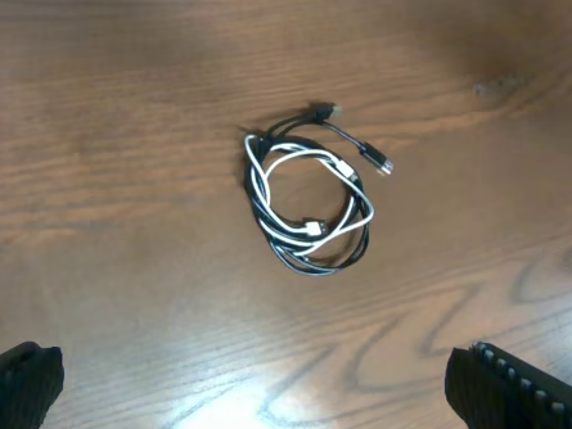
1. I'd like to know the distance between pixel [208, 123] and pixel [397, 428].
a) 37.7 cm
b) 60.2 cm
a) 37.7 cm
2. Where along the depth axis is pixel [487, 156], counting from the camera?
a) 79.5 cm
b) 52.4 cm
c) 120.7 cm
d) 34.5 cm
b) 52.4 cm
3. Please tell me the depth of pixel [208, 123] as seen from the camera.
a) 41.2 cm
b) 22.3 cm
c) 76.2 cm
a) 41.2 cm
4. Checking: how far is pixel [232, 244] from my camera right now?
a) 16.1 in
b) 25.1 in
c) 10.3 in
a) 16.1 in
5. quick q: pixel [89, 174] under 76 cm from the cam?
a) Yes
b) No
a) Yes
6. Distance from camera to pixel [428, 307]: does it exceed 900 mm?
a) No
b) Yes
a) No
